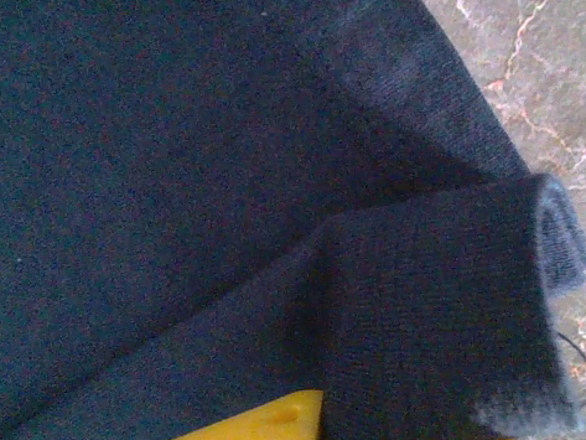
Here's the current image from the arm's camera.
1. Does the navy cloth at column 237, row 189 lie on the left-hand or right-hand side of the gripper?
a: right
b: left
b
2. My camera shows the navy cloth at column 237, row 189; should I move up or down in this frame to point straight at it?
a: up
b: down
a
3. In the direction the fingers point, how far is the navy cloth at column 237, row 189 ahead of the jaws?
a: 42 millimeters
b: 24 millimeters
b
